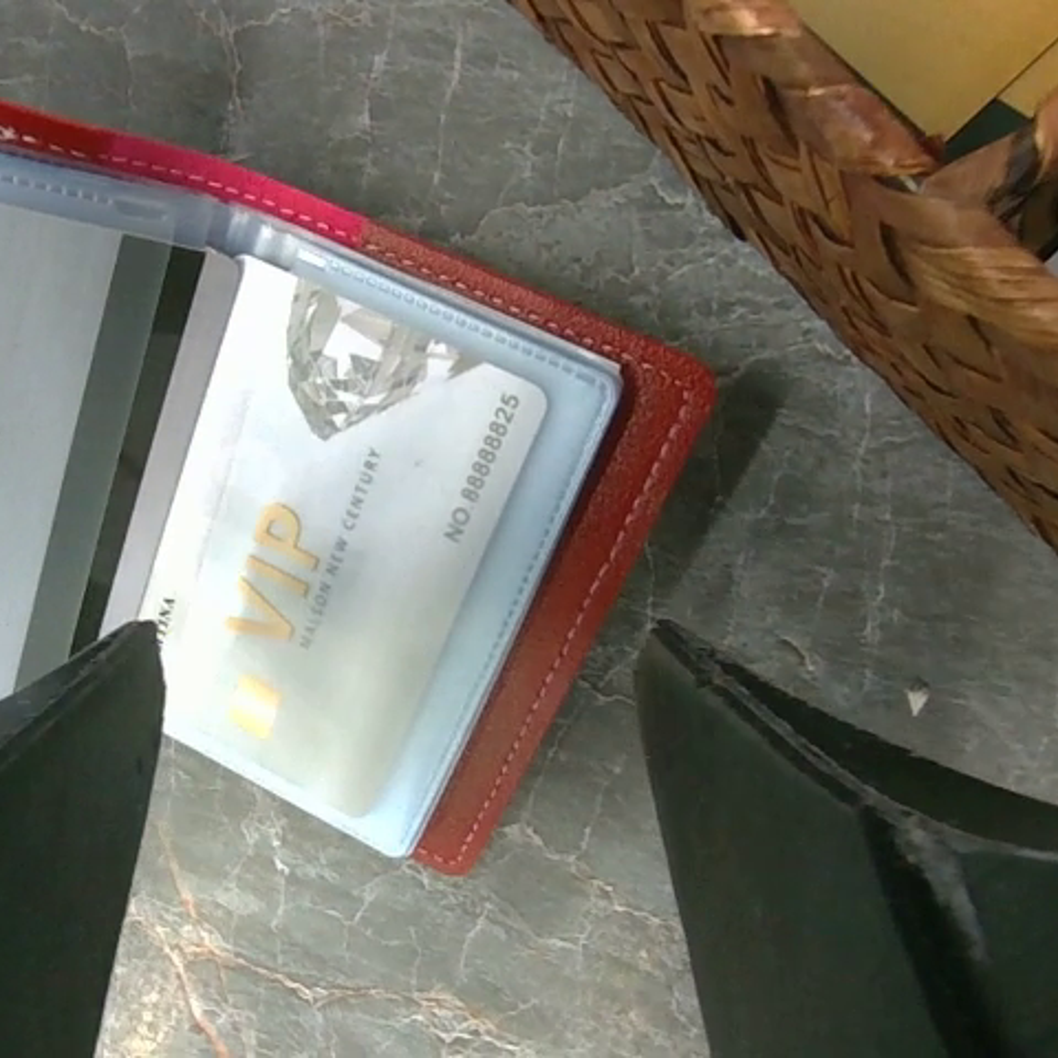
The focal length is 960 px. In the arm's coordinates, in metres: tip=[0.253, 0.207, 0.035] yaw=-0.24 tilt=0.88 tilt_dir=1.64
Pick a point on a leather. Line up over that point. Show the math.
Leather: at (508, 737)
Where the gripper would land: (399, 639)
Gap right in the image ≈ 0.016 m
Gap up in the image ≈ -0.016 m
Image right, in the arm's axes = (cos(yaw), sin(yaw)) = (cos(-0.24), sin(-0.24)) = (0.971, -0.238)
Image up, in the arm's axes = (-sin(yaw), cos(yaw)) = (0.238, 0.971)
Move = gap right × image right + gap up × image up = 0.016 × (0.971, -0.238) + (-0.016) × (0.238, 0.971) = (0.012, -0.019) m
Target = tip + move = (0.253, 0.207) + (0.012, -0.019) = (0.265, 0.188) m
Length of the move = √(0.012² + (-0.019)²) = 0.022 m
Already lined up (within 0.02 m)? 0.022 ≥ 0.02, so no
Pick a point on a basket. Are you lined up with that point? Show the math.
Basket: at (898, 232)
Where the gripper would land: (399, 639)
Gap right in the image ≈ 0.064 m
Gap up in the image ≈ 0.047 m
Image right, in the arm's axes = (cos(yaw), sin(yaw)) = (cos(-0.24), sin(-0.24)) = (0.971, -0.238)
Image up, in the arm's axes = (-sin(yaw), cos(yaw)) = (0.238, 0.971)
Move = gap right × image right + gap up × image up = 0.064 × (0.971, -0.238) + 0.047 × (0.238, 0.971) = (0.073, 0.030) m
Target = tip + move = (0.253, 0.207) + (0.073, 0.030) = (0.326, 0.237) m
Length of the move = √(0.073² + 0.030²) = 0.079 m
Lined up (within 0.02 m)? 0.079 ≥ 0.02, so no
